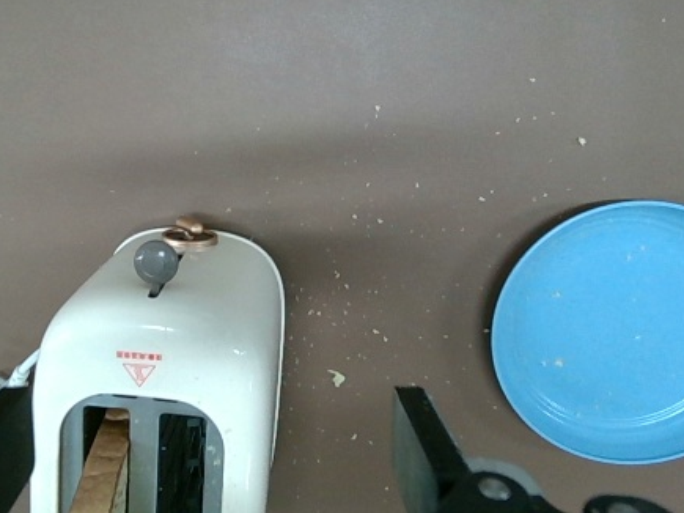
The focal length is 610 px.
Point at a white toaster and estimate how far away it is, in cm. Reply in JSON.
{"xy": [169, 334], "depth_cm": 31.3}
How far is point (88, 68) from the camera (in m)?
0.457
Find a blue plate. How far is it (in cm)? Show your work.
Location: (625, 328)
Edge pixels: (621, 202), (621, 465)
Size in the image = 465 - 202 = 263 px
Real size ≈ 19.8 cm
Distance from the camera = focal length · real size / size in the image = 610 · 19.8 / 263 = 45.9 cm
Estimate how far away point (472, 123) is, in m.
0.442
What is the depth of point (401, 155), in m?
0.450
